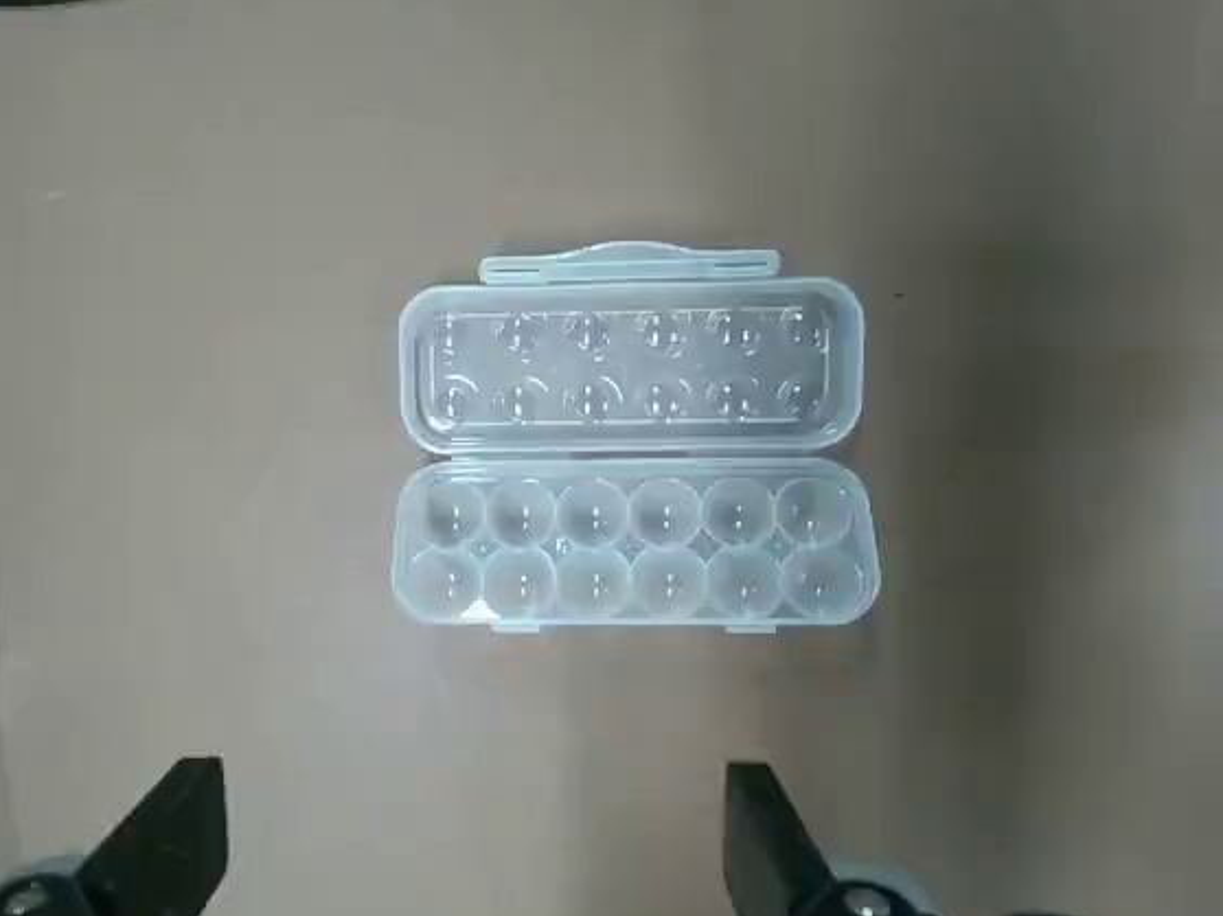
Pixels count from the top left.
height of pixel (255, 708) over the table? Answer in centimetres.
0.0 cm
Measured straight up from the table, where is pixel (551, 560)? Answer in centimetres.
2.4 cm
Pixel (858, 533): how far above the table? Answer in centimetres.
1.8 cm
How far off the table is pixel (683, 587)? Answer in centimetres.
2.5 cm
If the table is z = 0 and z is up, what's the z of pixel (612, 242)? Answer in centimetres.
2.9 cm
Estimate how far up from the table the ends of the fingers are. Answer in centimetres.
43.8 cm
